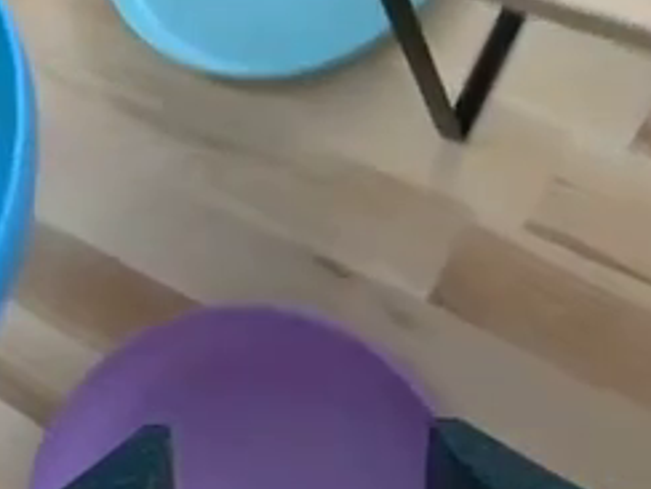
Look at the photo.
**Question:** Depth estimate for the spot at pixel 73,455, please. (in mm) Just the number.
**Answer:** 372

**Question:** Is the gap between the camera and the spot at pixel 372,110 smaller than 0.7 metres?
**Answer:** yes

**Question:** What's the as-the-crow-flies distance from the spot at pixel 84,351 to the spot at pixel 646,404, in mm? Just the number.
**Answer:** 245

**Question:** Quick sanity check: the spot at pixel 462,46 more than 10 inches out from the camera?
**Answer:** yes

